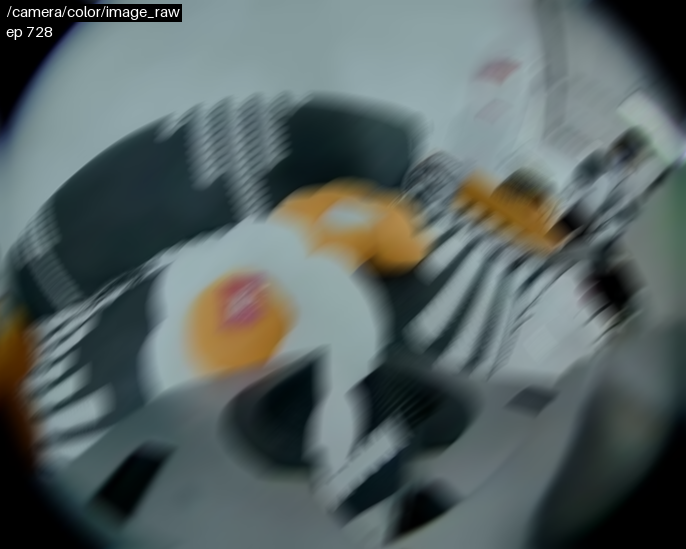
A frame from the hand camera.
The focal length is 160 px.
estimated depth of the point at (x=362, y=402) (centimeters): 13.9
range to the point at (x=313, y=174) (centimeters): 35.8
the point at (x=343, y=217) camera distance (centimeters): 29.3
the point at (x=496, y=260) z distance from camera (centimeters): 34.6
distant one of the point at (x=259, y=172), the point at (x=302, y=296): point at (x=259, y=172)
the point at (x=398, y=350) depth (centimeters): 18.3
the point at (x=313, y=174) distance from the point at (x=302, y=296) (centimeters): 33.8
